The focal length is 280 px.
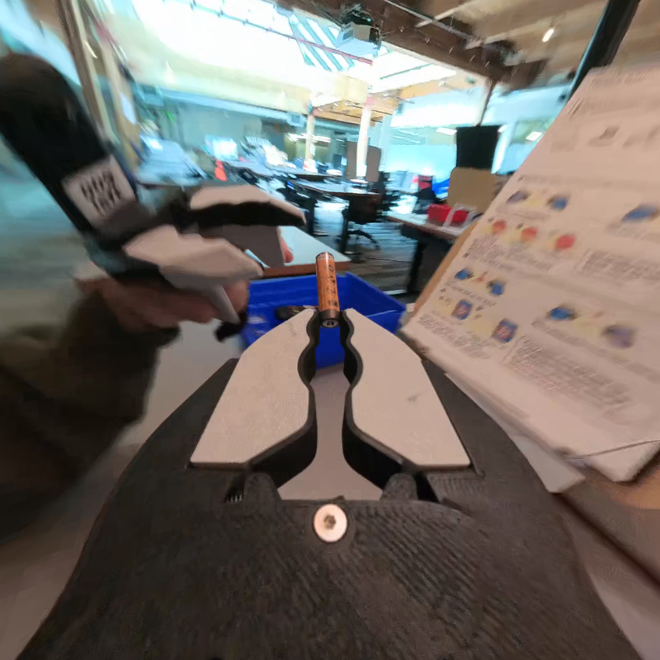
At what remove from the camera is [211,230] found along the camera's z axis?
0.632 feet

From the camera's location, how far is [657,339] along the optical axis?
26.0 centimetres

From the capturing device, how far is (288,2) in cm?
390.2

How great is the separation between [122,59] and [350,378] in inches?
263.16

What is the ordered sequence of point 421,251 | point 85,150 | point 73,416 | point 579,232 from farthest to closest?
point 421,251 → point 579,232 → point 73,416 → point 85,150

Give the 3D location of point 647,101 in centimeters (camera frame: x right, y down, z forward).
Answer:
(37.2, -26.8, 32.5)

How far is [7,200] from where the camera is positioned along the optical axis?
3.817 meters

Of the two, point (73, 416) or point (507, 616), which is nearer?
point (507, 616)

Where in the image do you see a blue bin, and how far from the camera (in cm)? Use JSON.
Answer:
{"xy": [364, 296], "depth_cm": 64.4}

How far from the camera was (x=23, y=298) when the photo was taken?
6.694ft

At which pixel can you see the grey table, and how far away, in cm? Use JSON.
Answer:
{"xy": [178, 375], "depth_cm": 47.0}

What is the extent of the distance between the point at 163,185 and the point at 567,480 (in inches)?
121.03

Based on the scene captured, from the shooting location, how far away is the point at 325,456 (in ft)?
1.198

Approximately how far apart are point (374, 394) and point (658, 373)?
1.108ft

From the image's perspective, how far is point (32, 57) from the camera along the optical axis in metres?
0.140

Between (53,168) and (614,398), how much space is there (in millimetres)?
480

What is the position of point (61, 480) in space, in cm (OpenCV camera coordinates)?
(-25.8, 14.4, 26.5)

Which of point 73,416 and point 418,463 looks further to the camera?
point 73,416

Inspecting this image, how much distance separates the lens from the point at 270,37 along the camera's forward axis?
4603 millimetres
